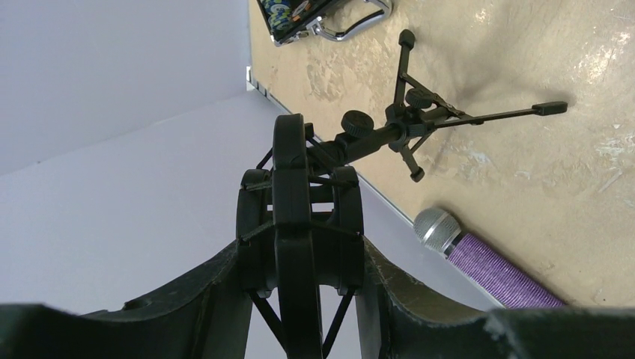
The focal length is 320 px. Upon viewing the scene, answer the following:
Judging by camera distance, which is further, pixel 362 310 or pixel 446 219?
pixel 446 219

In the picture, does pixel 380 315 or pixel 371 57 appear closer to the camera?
pixel 380 315

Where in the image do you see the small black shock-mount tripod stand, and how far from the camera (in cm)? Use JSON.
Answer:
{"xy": [294, 188], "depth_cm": 10.5}

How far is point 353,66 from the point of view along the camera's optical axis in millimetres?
417

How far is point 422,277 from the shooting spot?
0.467m

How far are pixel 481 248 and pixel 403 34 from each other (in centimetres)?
25.1

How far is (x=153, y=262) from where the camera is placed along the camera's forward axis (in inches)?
17.52

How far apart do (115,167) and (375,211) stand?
444 mm

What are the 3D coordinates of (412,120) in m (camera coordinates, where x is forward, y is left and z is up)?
(0.269, -0.075, 0.052)

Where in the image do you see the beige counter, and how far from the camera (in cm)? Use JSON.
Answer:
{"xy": [524, 180], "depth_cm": 30.8}

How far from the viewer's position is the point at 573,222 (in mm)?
290

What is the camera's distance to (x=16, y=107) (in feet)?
1.514

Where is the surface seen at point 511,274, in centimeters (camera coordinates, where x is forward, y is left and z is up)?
(34.5, -20.4, -10.0)

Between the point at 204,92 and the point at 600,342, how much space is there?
2.288 feet

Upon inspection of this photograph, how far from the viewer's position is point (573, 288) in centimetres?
31.8

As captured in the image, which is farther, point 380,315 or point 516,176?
point 516,176

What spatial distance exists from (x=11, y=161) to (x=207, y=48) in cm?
36.2

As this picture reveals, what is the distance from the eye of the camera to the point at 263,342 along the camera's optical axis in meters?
0.397

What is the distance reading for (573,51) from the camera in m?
0.234
